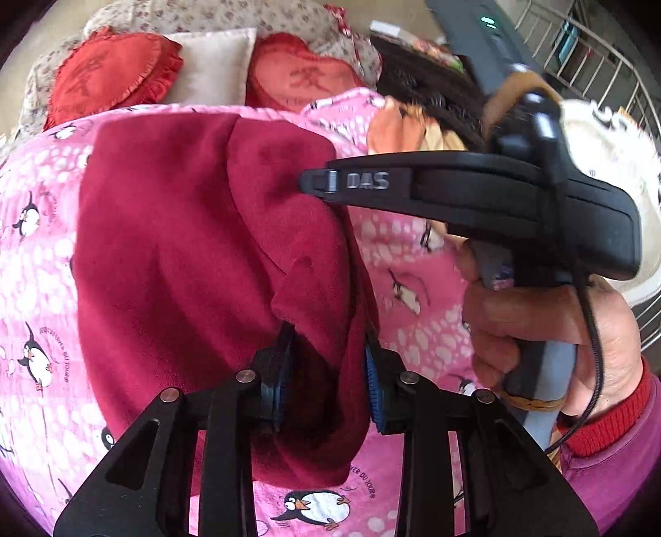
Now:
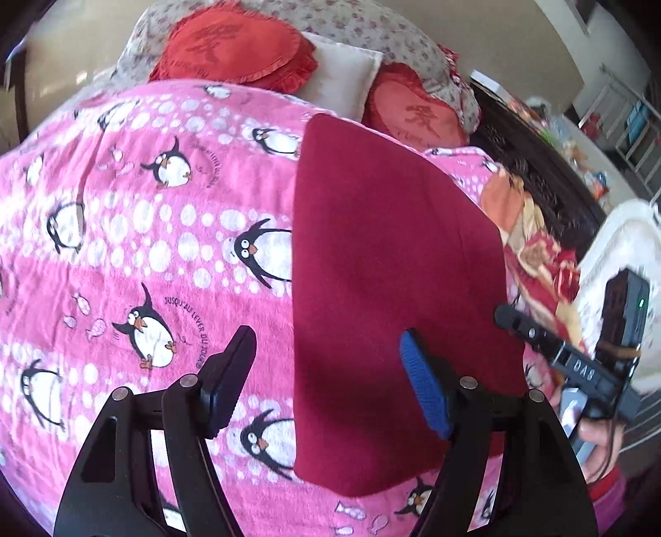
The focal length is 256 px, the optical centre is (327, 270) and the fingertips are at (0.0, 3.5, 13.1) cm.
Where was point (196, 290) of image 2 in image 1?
[54, 316]
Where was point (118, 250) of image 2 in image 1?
[9, 300]
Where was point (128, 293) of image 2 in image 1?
[21, 333]
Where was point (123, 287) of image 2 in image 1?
[17, 329]
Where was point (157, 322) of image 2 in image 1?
[38, 350]
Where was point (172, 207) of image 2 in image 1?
[28, 253]
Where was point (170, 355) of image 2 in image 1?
[49, 375]
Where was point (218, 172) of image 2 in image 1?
[56, 210]
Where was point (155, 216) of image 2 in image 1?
[21, 264]
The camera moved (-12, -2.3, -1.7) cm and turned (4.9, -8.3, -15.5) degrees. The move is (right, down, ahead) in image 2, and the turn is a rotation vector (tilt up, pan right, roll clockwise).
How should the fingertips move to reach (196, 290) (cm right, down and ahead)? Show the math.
In image 1: (54, 316)
Lens distortion: too large to triangulate
Depth ≈ 15.7 cm
Right of the camera ≈ -8.9 cm
Down from the camera ≈ 1.3 cm
From the fingertips = (right, down, depth) − fingertips = (-8.9, 1.3, 15.7) − (0.0, 3.5, 13.1) = (-8.9, -2.2, 2.6) cm
If I closed now, would that point be between the fingertips? no
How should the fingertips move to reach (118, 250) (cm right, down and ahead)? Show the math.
In image 1: (9, 300)
Lens distortion: too large to triangulate
Depth ≈ 14.2 cm
Right of the camera ≈ -15.5 cm
Down from the camera ≈ -1.5 cm
From the fingertips = (right, down, depth) − fingertips = (-15.5, -1.5, 14.2) − (0.0, 3.5, 13.1) = (-15.5, -5.0, 1.1) cm
If I closed now, would that point be between the fingertips? no
